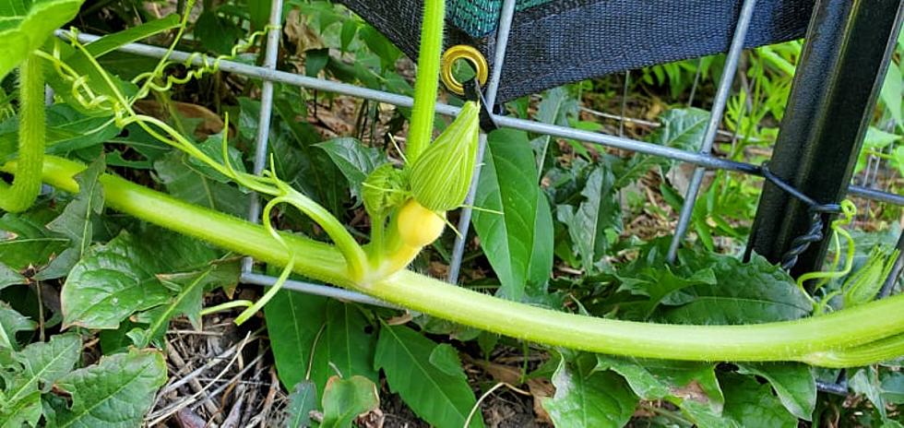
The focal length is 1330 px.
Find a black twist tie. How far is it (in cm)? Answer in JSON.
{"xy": [814, 219], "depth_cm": 63.5}
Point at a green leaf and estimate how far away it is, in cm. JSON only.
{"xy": [517, 218], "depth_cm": 64.9}
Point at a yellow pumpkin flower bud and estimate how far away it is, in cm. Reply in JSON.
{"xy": [448, 163], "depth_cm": 52.2}
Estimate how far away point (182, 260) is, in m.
0.632
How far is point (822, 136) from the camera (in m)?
0.623
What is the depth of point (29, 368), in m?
0.566
